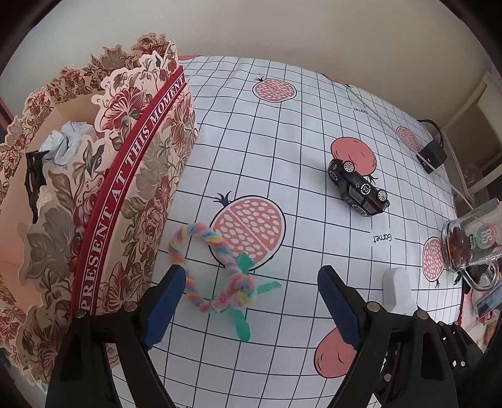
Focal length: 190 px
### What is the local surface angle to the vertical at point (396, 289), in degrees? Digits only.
89

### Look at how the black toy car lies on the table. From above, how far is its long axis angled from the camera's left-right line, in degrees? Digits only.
39

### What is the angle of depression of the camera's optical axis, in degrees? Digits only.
67

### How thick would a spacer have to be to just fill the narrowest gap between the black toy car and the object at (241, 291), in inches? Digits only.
3.8

